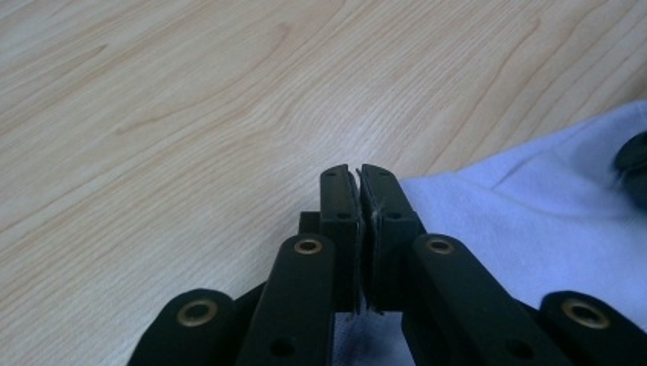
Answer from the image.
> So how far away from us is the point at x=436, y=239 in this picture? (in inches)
2.9 inches
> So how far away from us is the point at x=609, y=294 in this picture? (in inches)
3.5 inches
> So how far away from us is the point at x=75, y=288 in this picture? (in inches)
4.4 inches
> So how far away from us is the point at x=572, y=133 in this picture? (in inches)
5.3 inches
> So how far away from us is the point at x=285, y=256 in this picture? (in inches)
2.7 inches
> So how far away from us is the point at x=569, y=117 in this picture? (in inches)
5.5 inches
